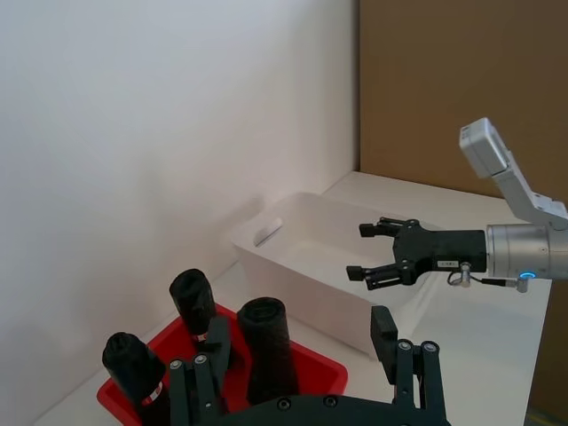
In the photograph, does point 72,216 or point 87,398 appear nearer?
point 72,216

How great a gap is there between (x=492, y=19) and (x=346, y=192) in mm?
461

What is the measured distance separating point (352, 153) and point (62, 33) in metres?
0.741

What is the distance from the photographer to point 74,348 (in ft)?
1.545

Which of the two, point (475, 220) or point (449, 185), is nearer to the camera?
point (475, 220)

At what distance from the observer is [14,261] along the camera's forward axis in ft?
1.282

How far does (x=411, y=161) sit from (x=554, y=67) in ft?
1.088

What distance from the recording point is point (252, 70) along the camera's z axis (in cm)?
61.3

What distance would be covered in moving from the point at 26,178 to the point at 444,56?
779 mm

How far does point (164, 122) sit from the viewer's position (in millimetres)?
503

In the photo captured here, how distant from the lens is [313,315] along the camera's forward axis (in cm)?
50.8

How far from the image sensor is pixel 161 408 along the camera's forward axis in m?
0.378

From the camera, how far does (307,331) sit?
1.730 ft

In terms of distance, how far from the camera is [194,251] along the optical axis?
60.4 cm

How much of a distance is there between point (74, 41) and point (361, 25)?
647 millimetres

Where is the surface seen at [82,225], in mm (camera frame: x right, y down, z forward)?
(-259, 23, 442)

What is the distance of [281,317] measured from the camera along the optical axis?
353 mm

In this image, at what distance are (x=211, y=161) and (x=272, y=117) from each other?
0.167m

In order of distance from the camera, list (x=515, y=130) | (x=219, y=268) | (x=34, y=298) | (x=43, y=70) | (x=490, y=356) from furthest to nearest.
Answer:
(x=515, y=130)
(x=219, y=268)
(x=490, y=356)
(x=34, y=298)
(x=43, y=70)

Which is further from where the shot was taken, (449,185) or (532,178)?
(449,185)

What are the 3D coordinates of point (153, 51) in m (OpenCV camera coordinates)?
(-0.177, -0.208, 0.464)

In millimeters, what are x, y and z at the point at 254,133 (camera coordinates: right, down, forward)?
(-59, -139, 654)

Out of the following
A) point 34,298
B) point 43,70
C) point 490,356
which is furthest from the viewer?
point 490,356
